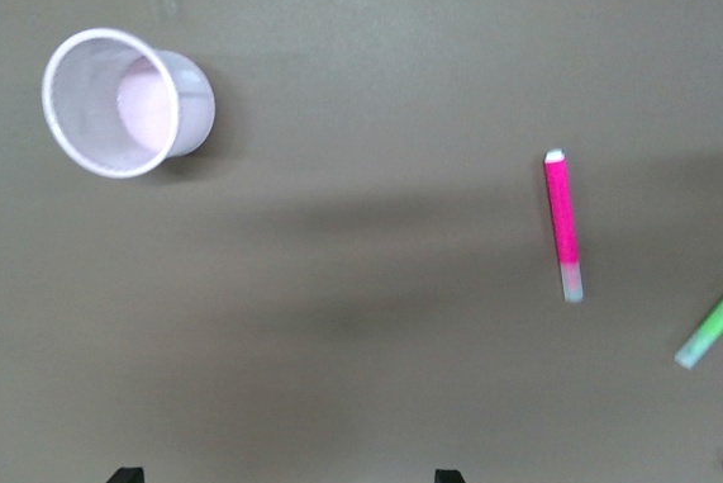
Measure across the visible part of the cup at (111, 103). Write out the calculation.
Physical size ≈ 11.3 cm
Endpoints: (45, 76), (203, 140)
Size in pixels = √((203 − 45)² + (140 − 76)²) = 170 px
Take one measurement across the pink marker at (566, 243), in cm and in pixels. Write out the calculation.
Physical size ≈ 13.5 cm
Endpoints: (553, 150), (575, 301)
Size in pixels = √((575 − 553)² + (301 − 150)²) = 153 px
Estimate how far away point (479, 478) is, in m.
0.518
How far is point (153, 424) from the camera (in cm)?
51.8
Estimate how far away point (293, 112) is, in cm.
39.7
